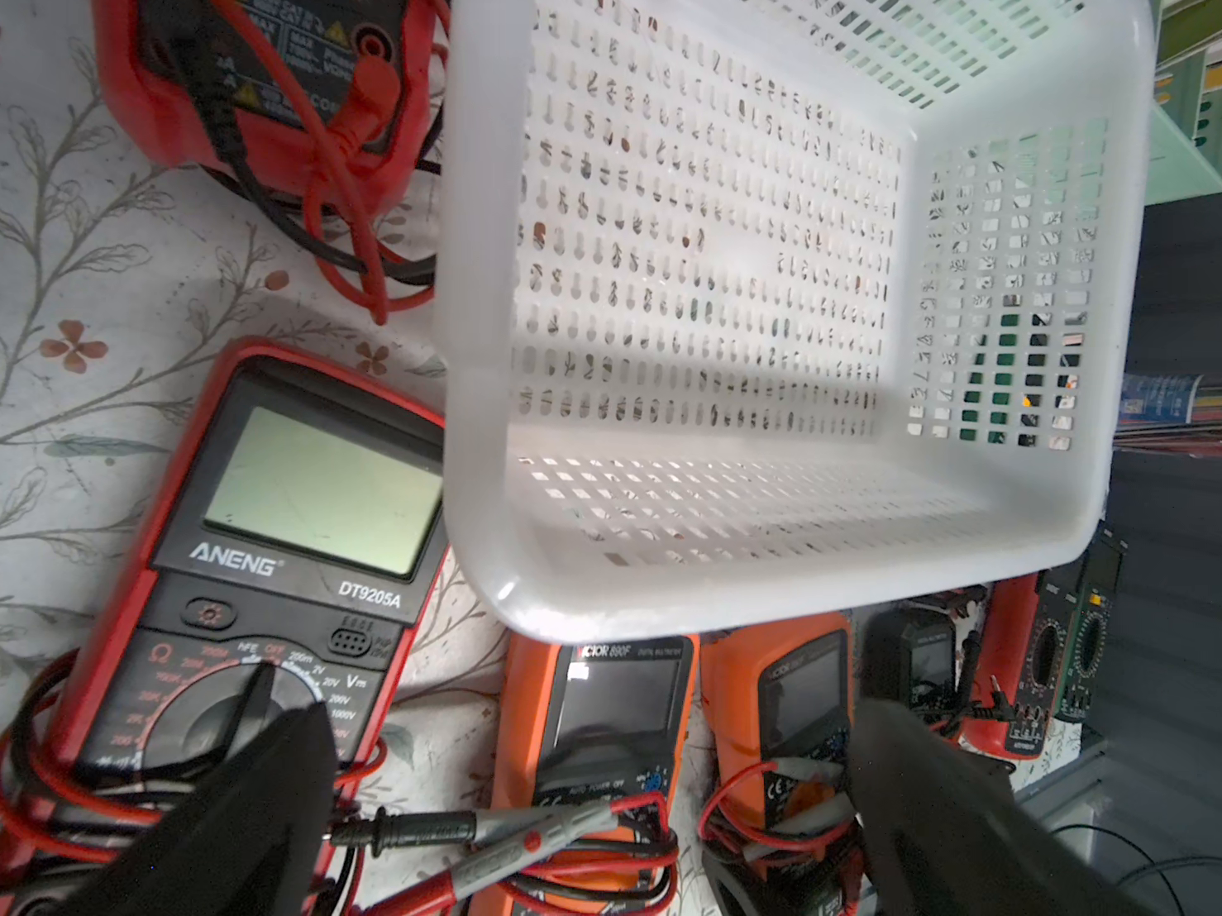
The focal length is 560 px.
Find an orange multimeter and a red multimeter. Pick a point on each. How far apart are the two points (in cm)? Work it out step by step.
Orange multimeter: pixel (594, 721), depth ≈ 22.4 cm
Red multimeter: pixel (268, 600), depth ≈ 16.5 cm
Gap in the image plane ≈ 11.6 cm
Depth gap = 22.4 - 16.5 = 5.9 cm
Straight-line distance = sqrt(gap in the image plane^2 + depth gap^2) = sqrt(11.6^2 + 5.9^2) = 13.0 cm
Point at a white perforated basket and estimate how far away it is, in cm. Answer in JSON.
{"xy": [797, 163], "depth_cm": 30.0}
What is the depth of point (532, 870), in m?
0.20
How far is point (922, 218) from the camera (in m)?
0.35
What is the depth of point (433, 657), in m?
0.23
